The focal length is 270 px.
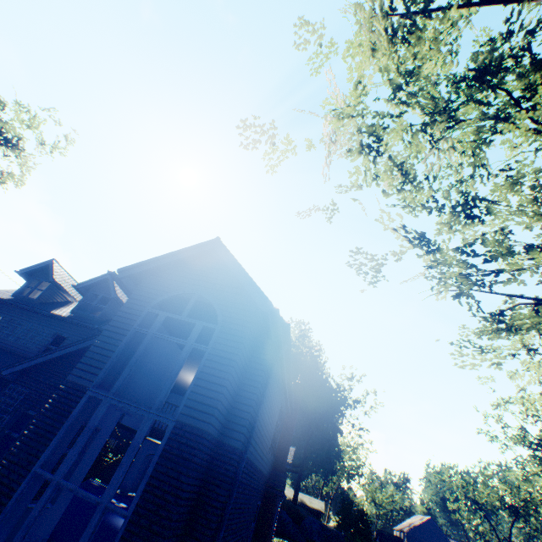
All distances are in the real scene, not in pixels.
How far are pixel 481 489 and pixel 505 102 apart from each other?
73.8m

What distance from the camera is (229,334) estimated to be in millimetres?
7508

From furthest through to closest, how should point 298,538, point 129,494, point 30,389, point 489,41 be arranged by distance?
point 298,538 > point 129,494 > point 30,389 > point 489,41

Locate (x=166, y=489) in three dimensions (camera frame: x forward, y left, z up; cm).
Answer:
(538, 208, -433)

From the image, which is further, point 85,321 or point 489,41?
point 85,321

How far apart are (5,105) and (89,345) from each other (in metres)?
19.1

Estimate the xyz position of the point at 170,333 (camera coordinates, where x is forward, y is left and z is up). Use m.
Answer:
(11.59, 4.29, -2.66)

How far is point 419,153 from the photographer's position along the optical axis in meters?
5.52

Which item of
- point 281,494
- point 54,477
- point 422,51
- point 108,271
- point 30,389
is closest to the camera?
point 422,51

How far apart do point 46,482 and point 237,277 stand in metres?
8.96

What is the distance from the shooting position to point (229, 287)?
339 inches

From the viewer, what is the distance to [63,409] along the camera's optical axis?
21.4 ft

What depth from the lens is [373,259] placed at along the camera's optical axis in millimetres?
5875

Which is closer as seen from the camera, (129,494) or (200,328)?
(200,328)

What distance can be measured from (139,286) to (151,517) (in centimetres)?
598

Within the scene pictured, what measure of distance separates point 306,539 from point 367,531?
286 inches

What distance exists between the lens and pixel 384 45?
166 inches

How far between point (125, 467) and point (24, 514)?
415 cm

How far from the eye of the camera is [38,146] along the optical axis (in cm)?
2202

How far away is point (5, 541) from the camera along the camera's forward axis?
663cm

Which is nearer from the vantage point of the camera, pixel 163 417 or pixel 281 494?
pixel 163 417

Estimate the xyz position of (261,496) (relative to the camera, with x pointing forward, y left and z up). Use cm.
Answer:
(1216, 44, -1012)

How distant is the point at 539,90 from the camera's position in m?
1.96
